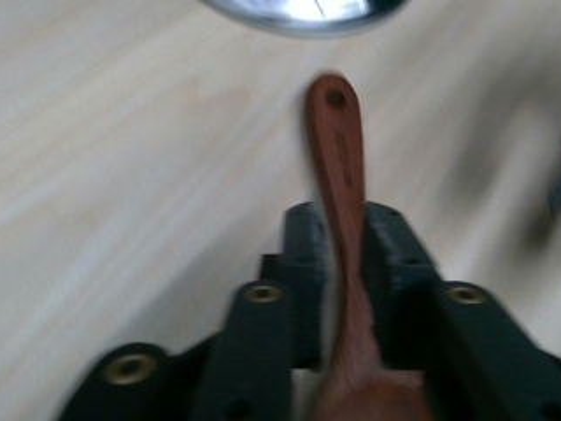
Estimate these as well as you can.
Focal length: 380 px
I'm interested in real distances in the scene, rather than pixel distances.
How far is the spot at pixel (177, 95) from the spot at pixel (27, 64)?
~6.2 cm
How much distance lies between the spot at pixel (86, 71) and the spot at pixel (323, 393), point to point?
~15.7 cm
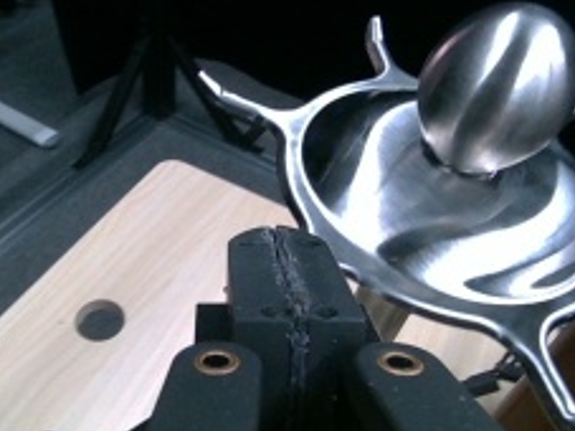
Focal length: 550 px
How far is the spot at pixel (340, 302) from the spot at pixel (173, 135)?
~176.3 cm
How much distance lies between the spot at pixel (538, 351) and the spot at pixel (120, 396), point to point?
~43.8 cm
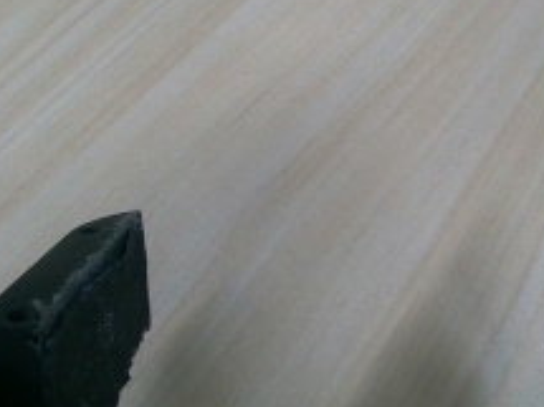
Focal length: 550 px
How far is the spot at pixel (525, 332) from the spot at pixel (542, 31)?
~9.5 cm
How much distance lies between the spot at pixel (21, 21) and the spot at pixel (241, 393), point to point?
~11.8 cm
